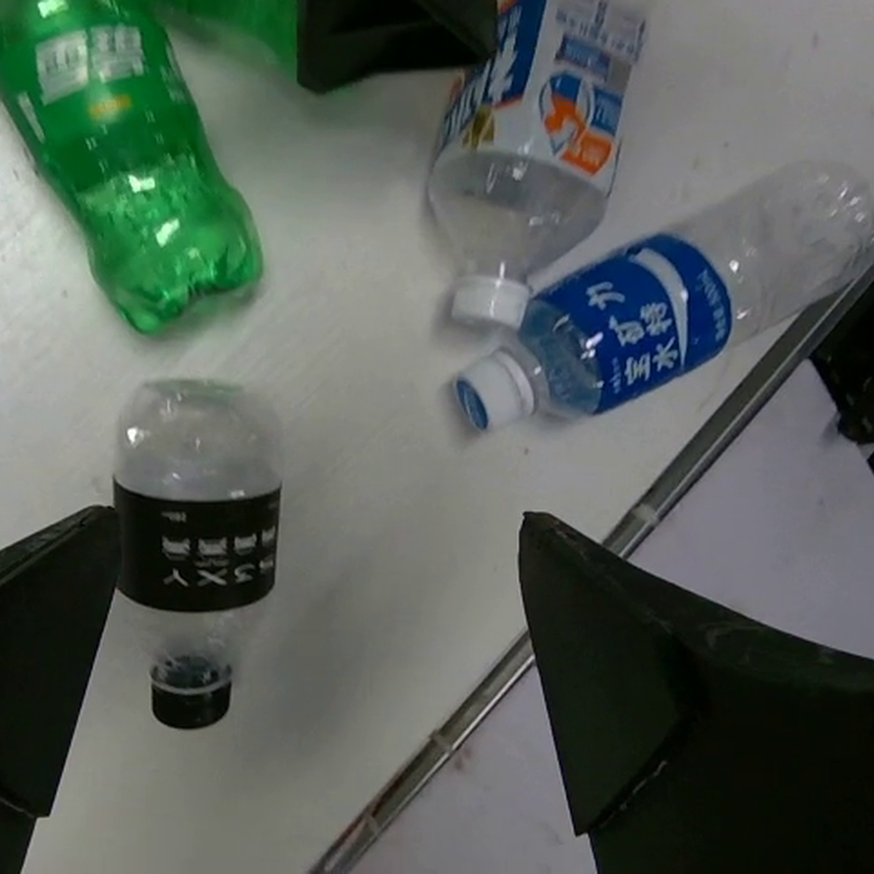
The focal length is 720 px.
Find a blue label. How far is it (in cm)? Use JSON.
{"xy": [649, 335], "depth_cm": 29.0}
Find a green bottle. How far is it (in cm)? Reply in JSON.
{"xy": [82, 71], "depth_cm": 22.2}
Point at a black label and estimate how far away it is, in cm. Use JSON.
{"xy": [195, 556], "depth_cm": 24.7}
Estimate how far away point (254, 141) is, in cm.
29.6
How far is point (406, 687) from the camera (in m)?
0.348
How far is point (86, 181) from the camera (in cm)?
23.7
